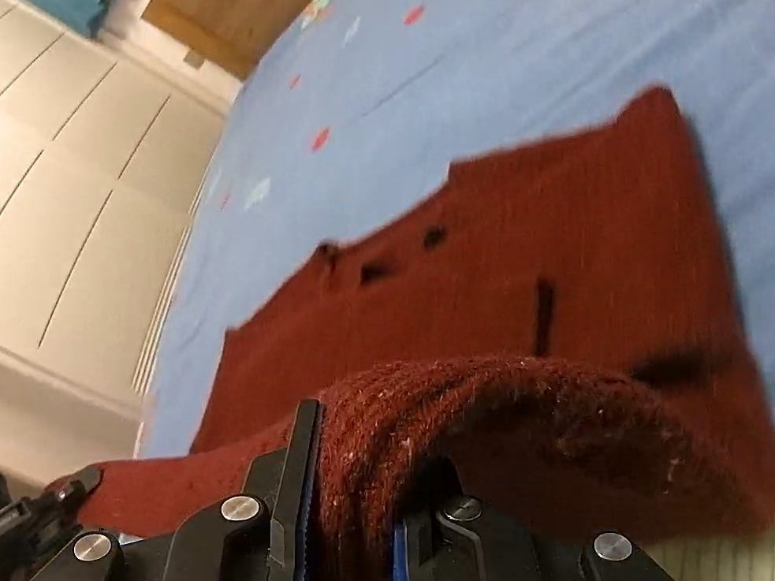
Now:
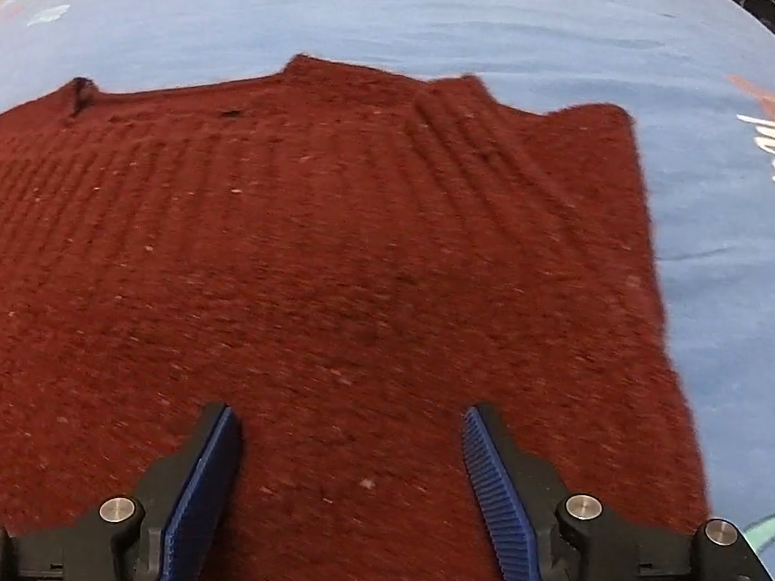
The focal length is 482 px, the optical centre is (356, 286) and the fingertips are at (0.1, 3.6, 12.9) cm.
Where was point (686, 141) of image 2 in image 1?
[726, 56]
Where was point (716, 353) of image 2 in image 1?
out of view
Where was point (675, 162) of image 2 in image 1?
[723, 85]
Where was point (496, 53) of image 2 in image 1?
[574, 71]
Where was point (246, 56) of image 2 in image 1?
[419, 171]
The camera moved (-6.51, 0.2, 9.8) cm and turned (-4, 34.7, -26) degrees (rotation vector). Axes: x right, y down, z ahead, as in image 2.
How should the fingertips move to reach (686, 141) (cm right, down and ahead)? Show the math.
Match in image 1: (726, 56)
Lens distortion: too large to triangulate
Depth ≈ 21.4 cm
Right of the camera ≈ 18.4 cm
Down from the camera ≈ -8.1 cm
Offset = (right, down, depth) - fingertips = (18.4, -8.1, 21.4) - (0.1, 3.6, 12.9) = (18.3, -11.7, 8.5) cm
Is that point where the fingertips would close? no
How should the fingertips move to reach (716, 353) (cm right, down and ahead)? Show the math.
Match in image 1: out of view, so can't triangulate
Depth ≈ 14.2 cm
Right of the camera ≈ 13.5 cm
Down from the camera ≈ 2.5 cm
Offset = (right, down, depth) - fingertips = (13.5, 2.5, 14.2) - (0.1, 3.6, 12.9) = (13.4, -1.1, 1.3) cm
Is that point where the fingertips would close? no
